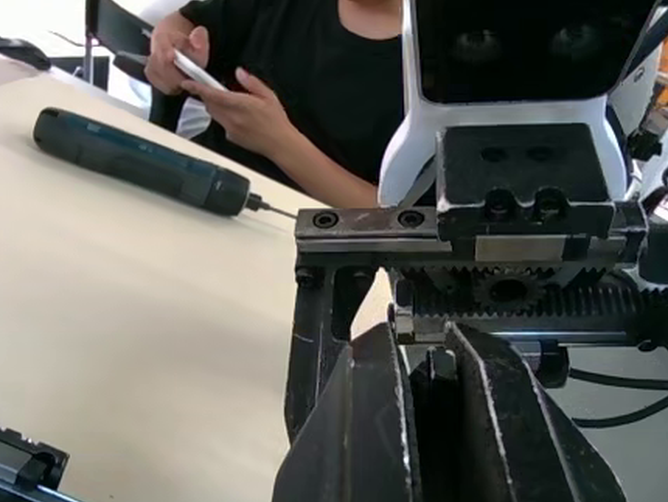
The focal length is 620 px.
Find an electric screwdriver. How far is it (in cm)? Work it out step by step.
Pixel: (142, 167)
Opposite edges: (157, 191), (172, 149)
Span in the image = √((172 − 157)² + (191 − 149)²) = 45 px
True span ≈ 3.8 cm
Depth = focal length × true span ÷ span in the image = 620 × 3.8 ÷ 45 = 52.4 cm
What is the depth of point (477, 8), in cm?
10.7
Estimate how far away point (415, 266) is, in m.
0.137
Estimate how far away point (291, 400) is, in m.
0.136
